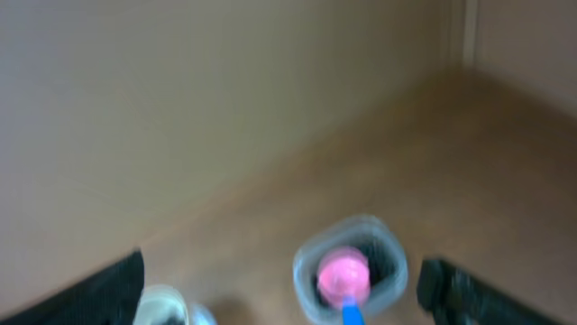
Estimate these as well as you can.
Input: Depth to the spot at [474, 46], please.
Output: 0.651 m
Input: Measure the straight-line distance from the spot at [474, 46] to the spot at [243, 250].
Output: 0.677 m
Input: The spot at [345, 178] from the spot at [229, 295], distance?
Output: 0.326 m
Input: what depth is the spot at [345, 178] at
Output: 0.617 m
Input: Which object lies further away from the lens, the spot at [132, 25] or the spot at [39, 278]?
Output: The spot at [39, 278]
